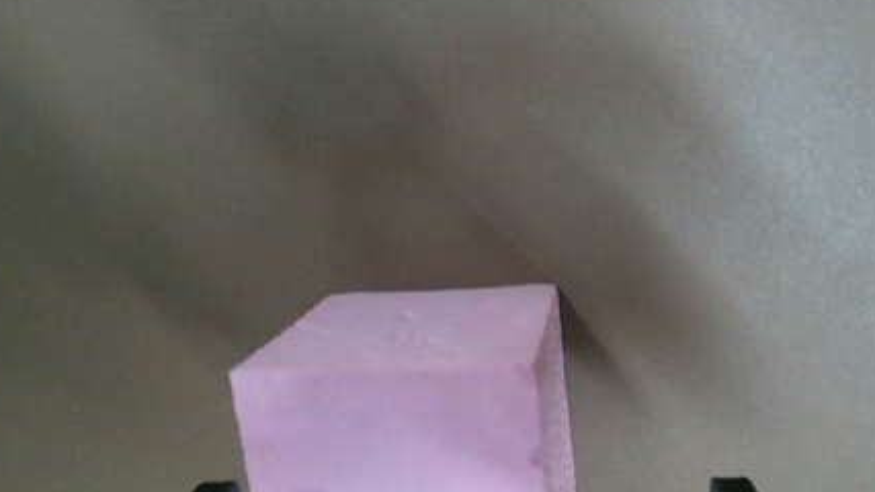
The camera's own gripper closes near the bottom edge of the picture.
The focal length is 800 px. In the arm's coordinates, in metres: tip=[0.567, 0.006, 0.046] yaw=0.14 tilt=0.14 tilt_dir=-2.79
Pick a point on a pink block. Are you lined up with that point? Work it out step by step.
Pink block: at (406, 439)
Spot straight below the gripper: (479, 490)
Offset right in the image: about -0.013 m
Offset up in the image: about 0.014 m
Image right, in the arm's axes = (cos(yaw), sin(yaw)) = (cos(0.14), sin(0.14)) = (0.990, 0.140)
Image up, in the arm's axes = (-sin(yaw), cos(yaw)) = (-0.140, 0.990)
Move = offset right * image right + offset up * image up = -0.013 * (0.990, 0.140) + 0.014 * (-0.140, 0.990) = (-0.015, 0.012) m
Goal = tip + move = (0.567, 0.006) + (-0.015, 0.012) = (0.552, 0.018) m
Distance to move = sqrt((-0.015)^2 + 0.012^2) = 0.019 m
Lined up (within 0.02 m)? 0.019 < 0.02, so yes
